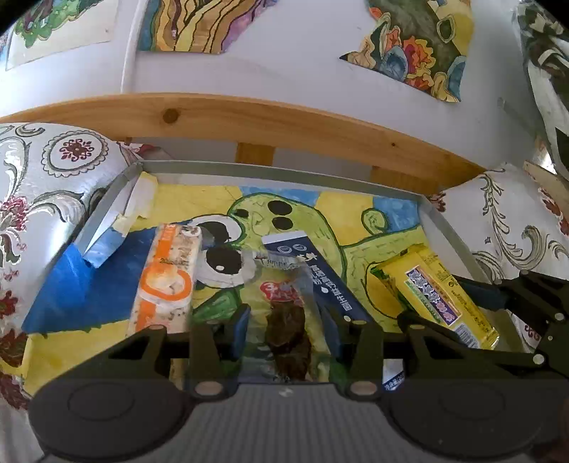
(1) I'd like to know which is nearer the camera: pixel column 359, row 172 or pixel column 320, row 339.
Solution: Pixel column 320, row 339.
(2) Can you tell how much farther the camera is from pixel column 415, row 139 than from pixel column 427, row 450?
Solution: Roughly 28.9 cm.
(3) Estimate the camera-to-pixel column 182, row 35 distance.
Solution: Roughly 25.2 cm.
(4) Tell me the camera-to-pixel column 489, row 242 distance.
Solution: Roughly 23.6 cm.
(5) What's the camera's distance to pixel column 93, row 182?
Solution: Roughly 18.5 cm.
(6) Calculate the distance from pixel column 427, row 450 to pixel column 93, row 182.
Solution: Roughly 27.1 cm.
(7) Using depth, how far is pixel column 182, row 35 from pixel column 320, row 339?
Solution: Roughly 39.8 cm.
